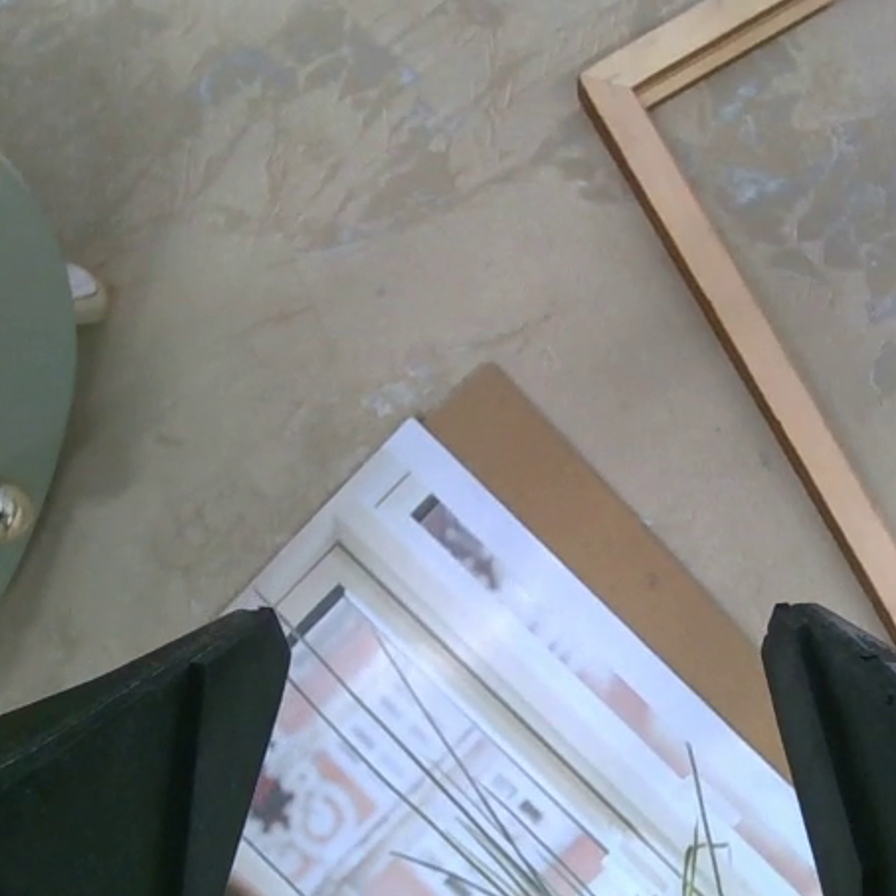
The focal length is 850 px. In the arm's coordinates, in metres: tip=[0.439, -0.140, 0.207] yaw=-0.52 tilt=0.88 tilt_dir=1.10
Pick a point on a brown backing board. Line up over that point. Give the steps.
Brown backing board: at (612, 533)
Going straight down, the gripper lands at: (574, 567)
Offset right in the picture ≈ 0.015 m
Offset up in the picture ≈ 0.014 m
Picture right, in the arm's axes = (cos(yaw), sin(yaw)) = (cos(-0.52), sin(-0.52)) = (0.868, -0.497)
Picture up, in the arm's axes = (-sin(yaw), cos(yaw)) = (0.497, 0.868)
Move = offset right × picture right + offset up × picture up = 0.015 × (0.868, -0.497) + 0.014 × (0.497, 0.868) = (0.020, 0.005) m
New position = tip + move = (0.439, -0.140) + (0.020, 0.005) = (0.459, -0.135) m
Distance to move = √(0.020² + 0.005²) = 0.021 m
Lined up before the move (within 0.02 m)? 0.021 ≥ 0.02, so no
